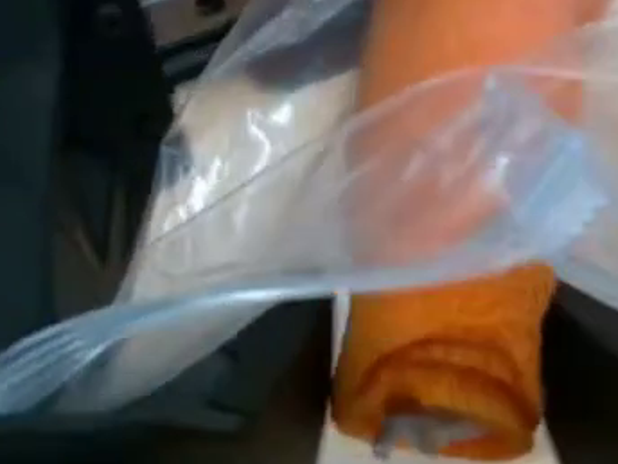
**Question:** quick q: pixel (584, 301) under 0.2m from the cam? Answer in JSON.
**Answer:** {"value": true}

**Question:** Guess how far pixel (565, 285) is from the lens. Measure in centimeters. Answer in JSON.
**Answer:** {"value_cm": 9.0}

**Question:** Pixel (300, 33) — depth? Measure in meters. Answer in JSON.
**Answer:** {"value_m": 0.138}

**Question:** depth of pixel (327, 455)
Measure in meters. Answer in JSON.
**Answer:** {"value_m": 0.293}

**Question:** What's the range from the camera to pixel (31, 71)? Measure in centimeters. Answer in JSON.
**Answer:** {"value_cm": 7.8}

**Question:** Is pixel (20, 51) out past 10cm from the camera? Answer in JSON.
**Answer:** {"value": false}

